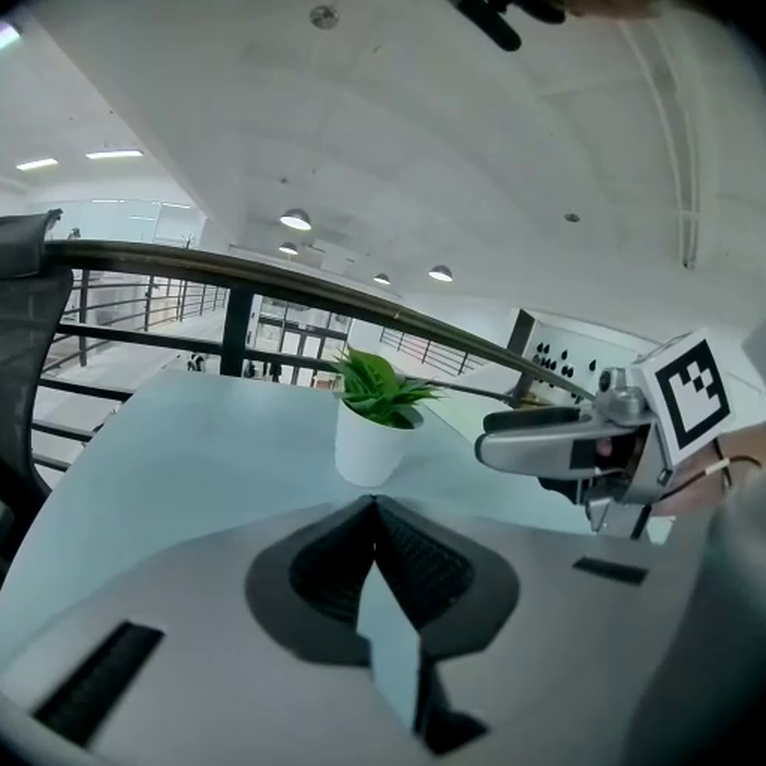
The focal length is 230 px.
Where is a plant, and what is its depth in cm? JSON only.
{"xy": [376, 392], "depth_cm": 26.4}
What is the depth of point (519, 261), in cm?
385.7
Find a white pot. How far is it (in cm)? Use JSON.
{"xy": [370, 451], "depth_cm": 24.9}
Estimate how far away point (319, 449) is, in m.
0.328
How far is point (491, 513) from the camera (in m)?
0.286
